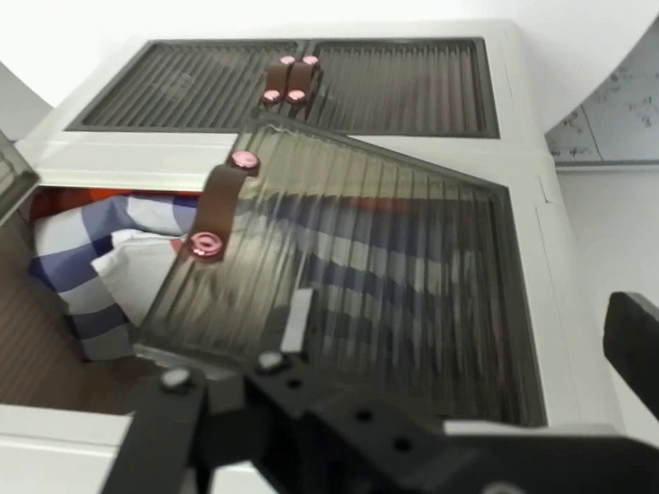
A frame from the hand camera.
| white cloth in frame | yes |
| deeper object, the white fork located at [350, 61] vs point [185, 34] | no white fork in this image |
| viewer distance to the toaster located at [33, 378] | not in frame |
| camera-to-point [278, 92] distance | 50.2 cm |
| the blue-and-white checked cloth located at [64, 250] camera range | 48.0 cm |
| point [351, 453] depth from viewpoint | 8.6 cm |
